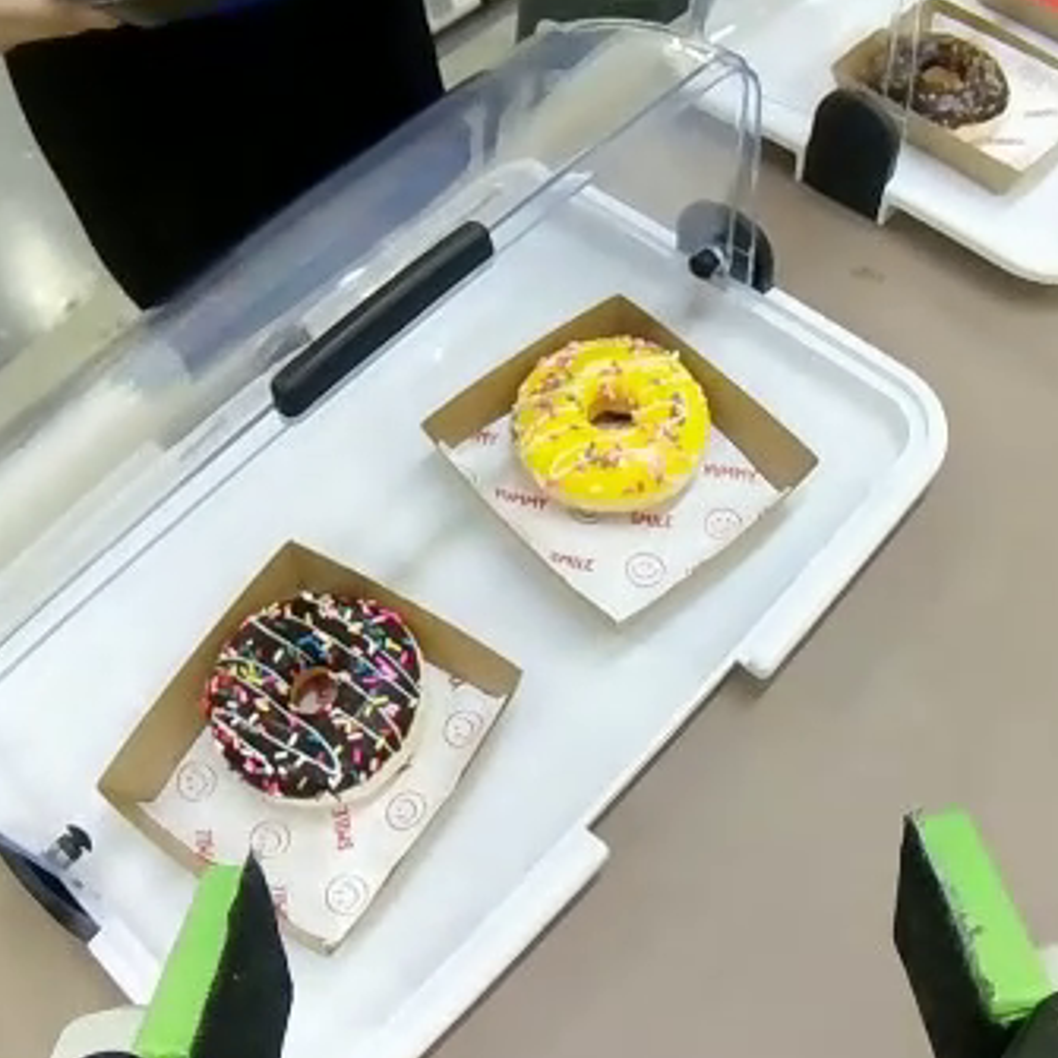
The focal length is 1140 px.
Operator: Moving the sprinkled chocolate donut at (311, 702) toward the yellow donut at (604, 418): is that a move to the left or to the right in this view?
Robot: Right.
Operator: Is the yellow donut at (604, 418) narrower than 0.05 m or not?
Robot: No.
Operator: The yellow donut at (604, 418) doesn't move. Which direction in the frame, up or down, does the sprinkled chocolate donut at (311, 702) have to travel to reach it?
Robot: Up.
